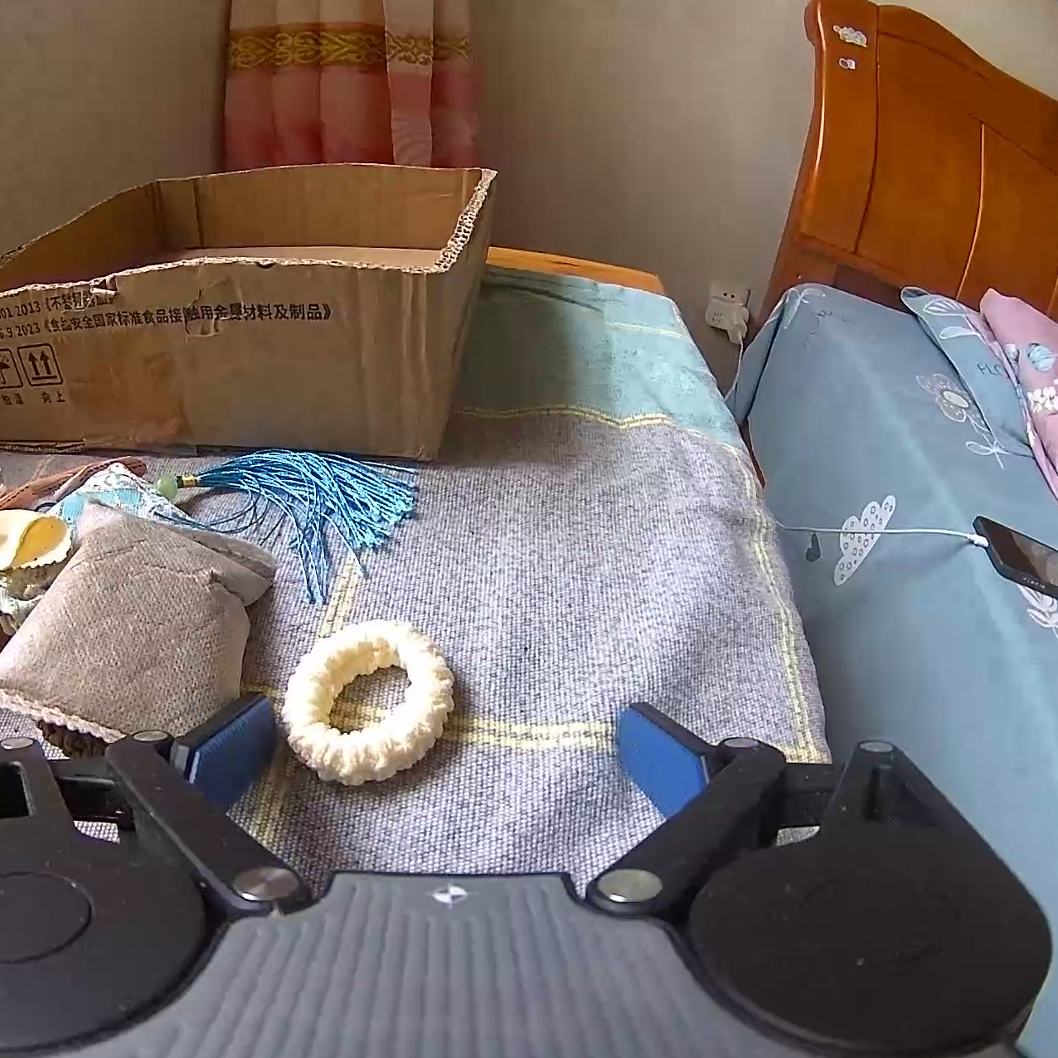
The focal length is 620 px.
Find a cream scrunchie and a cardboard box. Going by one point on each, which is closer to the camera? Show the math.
Cream scrunchie: at (380, 751), depth ≈ 14.2 cm
Cardboard box: at (293, 305), depth ≈ 18.4 cm
Compare the depths: 14.2 < 18.4
Closer: cream scrunchie
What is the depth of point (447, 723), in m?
0.16
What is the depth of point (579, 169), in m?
1.00
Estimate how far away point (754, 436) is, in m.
0.97
